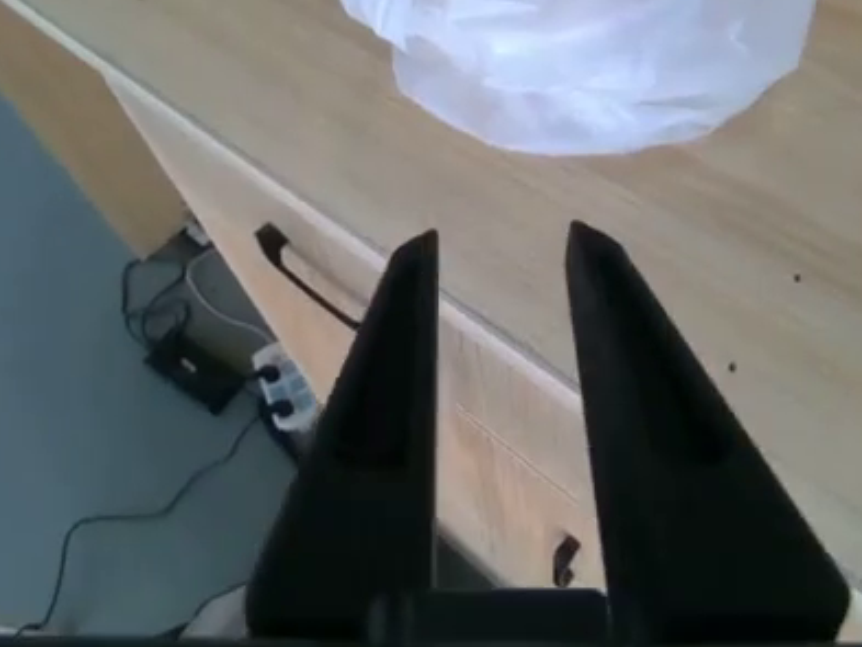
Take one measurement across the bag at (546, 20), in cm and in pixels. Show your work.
Actual span ≈ 20.4 cm
Edge pixels: (360, 20), (808, 20)
Span in the image = 808 - 360 = 448 px
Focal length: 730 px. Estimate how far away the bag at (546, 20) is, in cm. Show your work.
Depth = focal length · actual span / span in the image = 730 · 20.4 / 448 = 33.2 cm
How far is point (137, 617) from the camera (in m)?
1.130
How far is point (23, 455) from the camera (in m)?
1.302
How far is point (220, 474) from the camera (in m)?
1.247
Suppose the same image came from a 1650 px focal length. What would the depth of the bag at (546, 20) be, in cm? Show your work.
Depth = focal length · actual span / span in the image = 1650 · 20.4 / 448 = 75.1 cm
